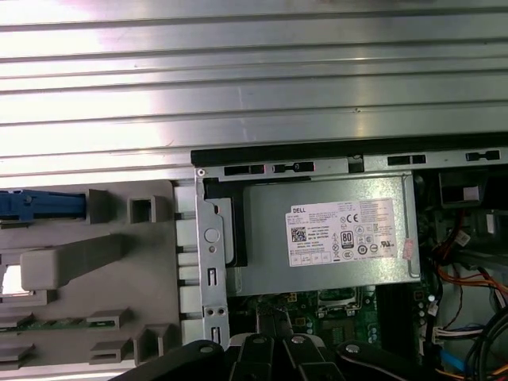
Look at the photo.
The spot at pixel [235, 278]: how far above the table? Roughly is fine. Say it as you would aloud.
Sixteen centimetres.
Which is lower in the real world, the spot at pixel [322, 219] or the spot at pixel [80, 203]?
The spot at pixel [80, 203].
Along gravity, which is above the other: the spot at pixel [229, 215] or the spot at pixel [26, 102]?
The spot at pixel [229, 215].
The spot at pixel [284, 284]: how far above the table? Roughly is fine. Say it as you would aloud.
Sixteen centimetres.
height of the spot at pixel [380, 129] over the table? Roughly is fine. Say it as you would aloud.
Zero centimetres.
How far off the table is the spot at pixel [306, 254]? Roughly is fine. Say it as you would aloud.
Sixteen centimetres.
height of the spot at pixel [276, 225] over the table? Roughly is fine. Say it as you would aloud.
Sixteen centimetres.
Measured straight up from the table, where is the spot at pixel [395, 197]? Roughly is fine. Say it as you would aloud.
Sixteen centimetres.
